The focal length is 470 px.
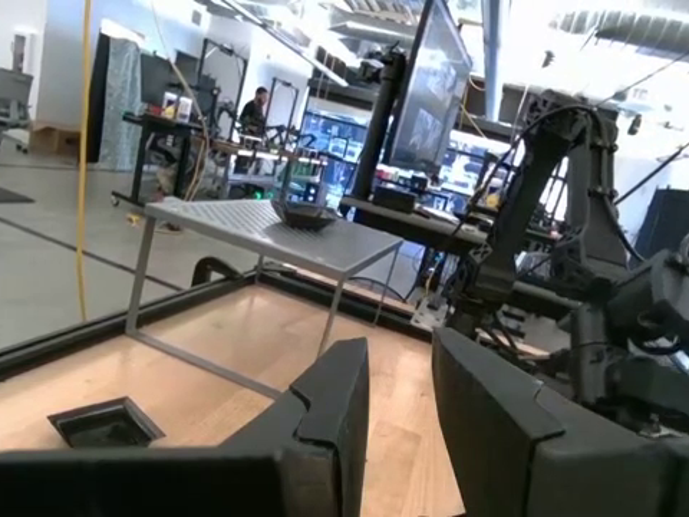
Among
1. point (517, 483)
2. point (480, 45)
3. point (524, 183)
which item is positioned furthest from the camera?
point (480, 45)

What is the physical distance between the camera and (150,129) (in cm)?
405.1

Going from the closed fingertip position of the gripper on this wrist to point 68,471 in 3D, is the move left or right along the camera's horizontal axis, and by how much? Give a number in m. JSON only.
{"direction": "left", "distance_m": 0.033}

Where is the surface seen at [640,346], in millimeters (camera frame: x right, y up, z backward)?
(283, -84, -434)

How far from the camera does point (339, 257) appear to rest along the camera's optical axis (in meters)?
0.50

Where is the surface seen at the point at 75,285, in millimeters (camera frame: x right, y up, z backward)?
(-1490, -148, -2584)

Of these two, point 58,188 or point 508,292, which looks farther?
point 58,188

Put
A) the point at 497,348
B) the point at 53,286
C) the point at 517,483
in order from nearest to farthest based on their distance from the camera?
the point at 517,483 → the point at 497,348 → the point at 53,286

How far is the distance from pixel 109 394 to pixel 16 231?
3.37 metres

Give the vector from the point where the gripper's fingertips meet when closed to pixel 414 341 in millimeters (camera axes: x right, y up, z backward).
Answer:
(101, -113, -638)

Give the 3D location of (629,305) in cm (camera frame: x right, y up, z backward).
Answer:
(25.9, -4.2, -41.4)

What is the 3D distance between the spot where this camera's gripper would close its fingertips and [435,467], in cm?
38.0

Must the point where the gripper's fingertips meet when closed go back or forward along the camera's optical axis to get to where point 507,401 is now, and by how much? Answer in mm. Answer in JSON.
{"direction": "back", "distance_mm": 41}

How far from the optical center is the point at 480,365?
0.270ft

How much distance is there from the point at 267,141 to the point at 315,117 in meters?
0.52

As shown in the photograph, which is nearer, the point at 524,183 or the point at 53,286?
the point at 524,183

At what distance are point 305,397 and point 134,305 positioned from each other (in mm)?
514

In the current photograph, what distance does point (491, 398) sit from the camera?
7.0cm

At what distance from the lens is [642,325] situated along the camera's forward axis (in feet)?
1.33

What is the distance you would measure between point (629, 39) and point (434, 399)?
4226 millimetres

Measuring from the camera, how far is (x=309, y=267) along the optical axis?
451mm

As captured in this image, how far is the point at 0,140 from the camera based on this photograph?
529.5 centimetres

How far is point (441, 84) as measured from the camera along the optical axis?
1.38 metres

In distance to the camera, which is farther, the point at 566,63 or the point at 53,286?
the point at 566,63

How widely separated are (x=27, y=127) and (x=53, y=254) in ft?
9.56

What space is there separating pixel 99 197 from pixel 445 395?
5.05m

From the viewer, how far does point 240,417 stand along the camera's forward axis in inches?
17.22
